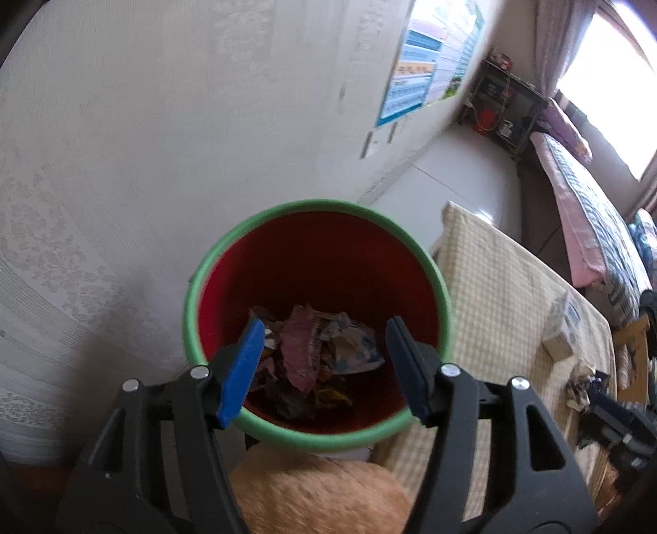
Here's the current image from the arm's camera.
> Camera-to-wall poster @ 427,74 range, in cm? Number only.
62.4
> What's the distance from my viewpoint to the surface at 537,200, in cm? Number only.
101.2
> How far is the surface at 442,150 from where the picture was taken, in cm? Number only.
142.4
> I need to know which is nearer the camera, the surface at 408,430 or the dark shelf @ 500,102.
surface at 408,430
> What's the z-distance of the surface at 305,457 from the camera, in cm? Number only.
15.2
> What's the z-distance of the surface at 235,83 from the camera, in cm? Number only.
20.8
> I need to know which of the surface at 405,284 and the surface at 205,130 is farther from the camera.
surface at 405,284
